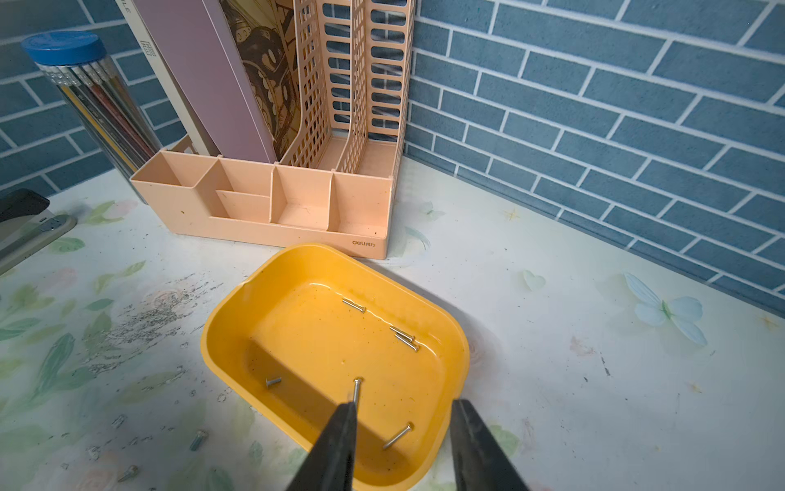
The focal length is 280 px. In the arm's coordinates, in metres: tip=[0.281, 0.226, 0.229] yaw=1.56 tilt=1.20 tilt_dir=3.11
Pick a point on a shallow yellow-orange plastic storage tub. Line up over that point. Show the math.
Shallow yellow-orange plastic storage tub: at (284, 329)
Where the gripper would land: (384, 480)
Offset right in the picture ~ -0.129 m
Offset up in the picture ~ 0.138 m
Picture right, in the arm's axes = (cos(yaw), sin(yaw)) = (cos(1.56), sin(1.56)) = (0.011, 1.000)
Picture up, in the arm's axes = (-sin(yaw), cos(yaw)) = (-1.000, 0.011)
Move = offset right * picture right + offset up * picture up = -0.129 * (0.011, 1.000) + 0.138 * (-1.000, 0.011) = (-0.139, -0.127) m
Goal = tip + move = (0.281, 0.226) + (-0.139, -0.127) = (0.142, 0.099) m
Length of the move = sqrt((-0.139)**2 + (-0.127)**2) = 0.188 m
Lined up before the move (within 0.02 m)? 0.188 >= 0.02, so no
